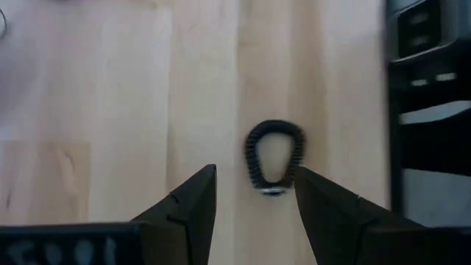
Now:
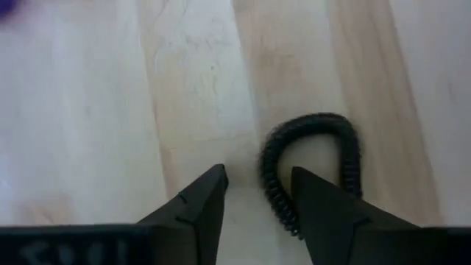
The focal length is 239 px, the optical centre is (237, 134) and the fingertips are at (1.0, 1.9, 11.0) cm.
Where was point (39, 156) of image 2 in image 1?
[72, 110]
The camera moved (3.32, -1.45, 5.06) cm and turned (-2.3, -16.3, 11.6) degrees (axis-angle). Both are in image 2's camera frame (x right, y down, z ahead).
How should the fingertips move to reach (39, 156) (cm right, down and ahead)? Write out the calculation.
Same point in image 1: (72, 110)
Lens distortion: small
Without the rotation = (72, 110) rotated by (2.3, 16.3, -11.6) degrees = (155, 127)
Parallax in x = 155 - 39 = 116 px
Pixels from centre = 155 - 237 = -82 px
Depth = (focal length * move right - pixels from centre * move ahead) / parallax = (239 * 3.32 - (-82) * 5.06) / 116 = (793.48 - (-414.92)) / 116 = 1208.4 / 116 = 10.4 cm
Right of the camera = (x - centre x) * depth / focal length = (39 - 237) * 10.4 / 239 = -8.6 cm
Down from the camera = (y - centre y) * depth / focal length = (156 - 134) * 10.4 / 239 = 1.0 cm
Offset = (right, down, depth) - fingertips = (-8.6, 1.0, 10.4) - (1.0, 1.9, 11.0) = (-9.6, -0.9, -0.6) cm
Between the fingers? no
